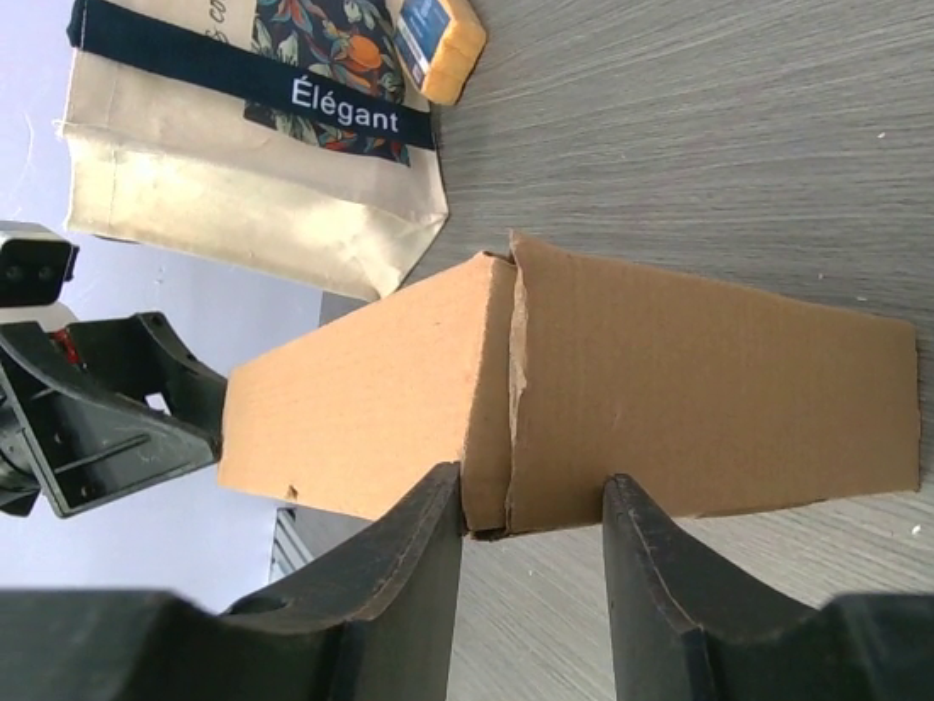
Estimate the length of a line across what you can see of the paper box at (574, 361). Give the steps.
Real size ~ 5.9 cm
Endpoints: (566, 525), (580, 255)
Size in pixels = sqrt((580 - 566)**2 + (525 - 255)**2) = 270 px
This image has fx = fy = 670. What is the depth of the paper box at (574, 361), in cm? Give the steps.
Depth = focal length * real size / size in pixels = 670 * 5.9 / 270 = 14.6 cm
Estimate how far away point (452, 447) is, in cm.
14.5
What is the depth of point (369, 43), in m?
0.56
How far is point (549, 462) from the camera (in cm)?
14.0
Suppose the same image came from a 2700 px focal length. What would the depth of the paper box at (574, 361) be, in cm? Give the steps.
Depth = focal length * real size / size in pixels = 2700 * 5.9 / 270 = 59.0 cm
